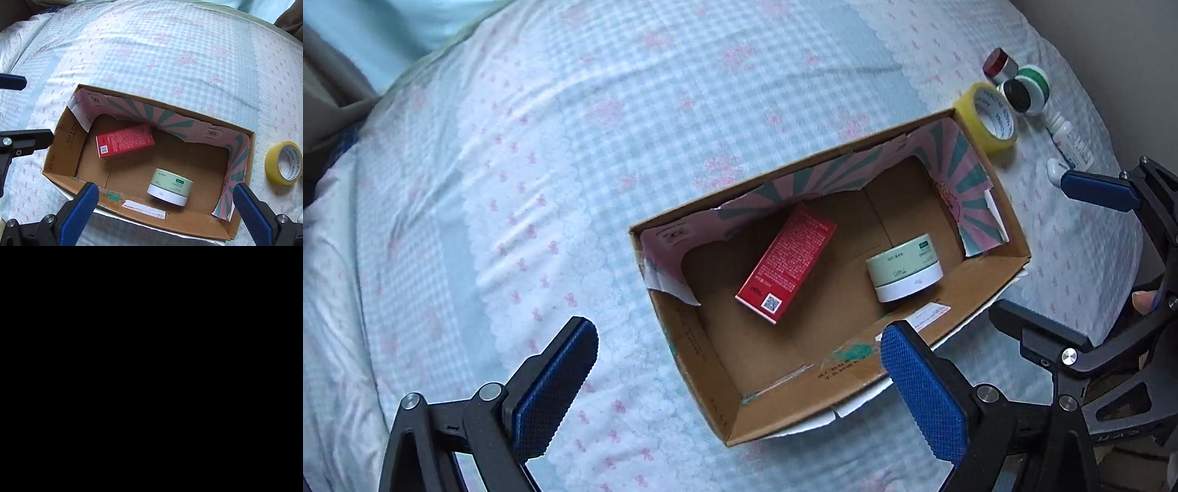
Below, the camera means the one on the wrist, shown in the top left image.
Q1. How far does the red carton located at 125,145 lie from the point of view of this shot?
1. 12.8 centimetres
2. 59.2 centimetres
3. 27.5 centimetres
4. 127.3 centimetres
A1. 3.

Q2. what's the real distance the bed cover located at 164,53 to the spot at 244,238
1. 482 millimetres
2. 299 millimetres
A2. 1.

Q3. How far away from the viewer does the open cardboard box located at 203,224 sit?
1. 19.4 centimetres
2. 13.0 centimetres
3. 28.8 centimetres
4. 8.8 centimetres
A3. 1.

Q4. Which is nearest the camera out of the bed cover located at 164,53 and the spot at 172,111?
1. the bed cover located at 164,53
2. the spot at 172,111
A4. 2.

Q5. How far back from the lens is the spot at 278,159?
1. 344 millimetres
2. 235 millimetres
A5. 2.

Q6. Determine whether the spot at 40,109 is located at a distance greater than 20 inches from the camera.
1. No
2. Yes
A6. 1.

